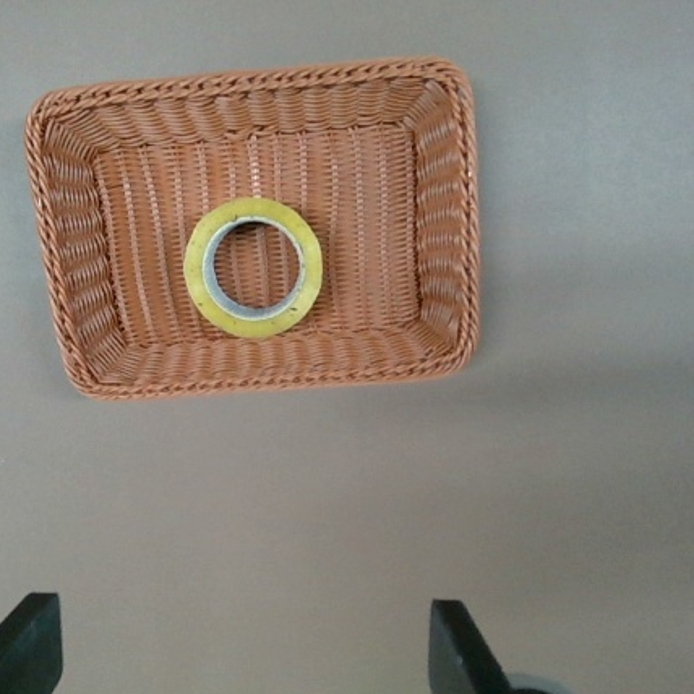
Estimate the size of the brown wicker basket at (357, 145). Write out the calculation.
Actual span ≈ 34.2 cm
Opposite edges: (42, 246), (475, 213)
Span in the image = √((475 - 42)² + (246 - 213)²) = 434 px
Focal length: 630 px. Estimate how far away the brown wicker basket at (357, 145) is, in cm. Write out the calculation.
Distance = focal length × actual span / span in the image = 630 × 34.2 / 434 = 49.6 cm
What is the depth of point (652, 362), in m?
0.580
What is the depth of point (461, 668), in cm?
12.1
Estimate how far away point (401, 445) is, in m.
0.604
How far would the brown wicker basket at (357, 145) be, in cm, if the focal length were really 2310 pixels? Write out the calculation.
Distance = focal length × actual span / span in the image = 2310 × 34.2 / 434 = 182.0 cm
